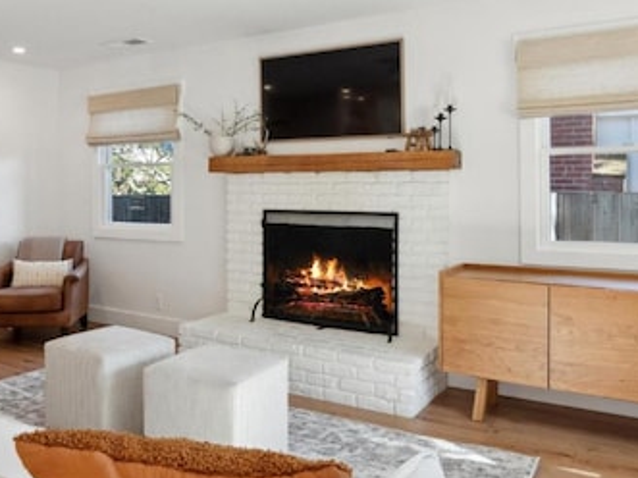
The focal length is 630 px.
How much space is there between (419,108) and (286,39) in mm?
1177

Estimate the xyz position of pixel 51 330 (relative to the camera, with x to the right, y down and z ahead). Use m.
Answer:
(-2.34, 0.80, 5.31)

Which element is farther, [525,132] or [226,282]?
[226,282]

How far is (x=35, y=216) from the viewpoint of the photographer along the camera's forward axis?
19.0ft

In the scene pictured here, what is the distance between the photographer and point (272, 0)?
3.84 m

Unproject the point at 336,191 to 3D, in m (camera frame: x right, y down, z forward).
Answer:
(0.11, -0.34, 4.45)

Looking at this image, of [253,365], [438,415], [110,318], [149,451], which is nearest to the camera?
[149,451]

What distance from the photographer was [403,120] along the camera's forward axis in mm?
4235

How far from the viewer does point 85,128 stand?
18.8 feet

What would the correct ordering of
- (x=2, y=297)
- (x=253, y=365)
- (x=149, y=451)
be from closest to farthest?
(x=149, y=451) < (x=253, y=365) < (x=2, y=297)

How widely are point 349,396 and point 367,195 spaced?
4.39ft

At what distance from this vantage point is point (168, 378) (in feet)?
9.18

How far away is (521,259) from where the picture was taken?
3934 mm

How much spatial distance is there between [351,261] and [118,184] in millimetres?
2504

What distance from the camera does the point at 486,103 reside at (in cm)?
398

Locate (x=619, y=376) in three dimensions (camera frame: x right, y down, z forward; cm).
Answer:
(142, 64, 324)

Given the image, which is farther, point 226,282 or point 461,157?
point 226,282

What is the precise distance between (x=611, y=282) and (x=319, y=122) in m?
2.13

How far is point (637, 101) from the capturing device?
11.6 ft

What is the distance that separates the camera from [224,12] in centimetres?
407

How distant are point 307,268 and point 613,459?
7.14 feet

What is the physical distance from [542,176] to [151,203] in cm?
323

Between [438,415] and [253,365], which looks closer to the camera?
[253,365]
